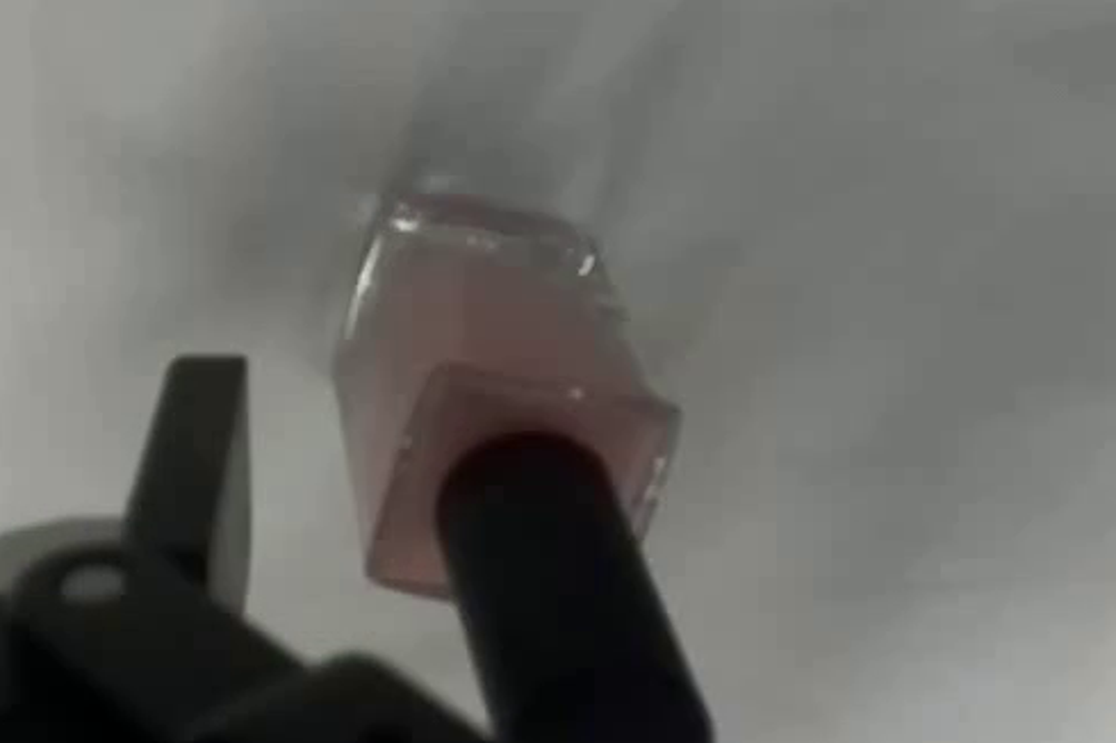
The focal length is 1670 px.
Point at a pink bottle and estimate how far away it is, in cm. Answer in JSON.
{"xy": [481, 349], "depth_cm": 17.6}
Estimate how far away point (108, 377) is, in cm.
20.5
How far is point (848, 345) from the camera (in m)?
0.214
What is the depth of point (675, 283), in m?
0.207
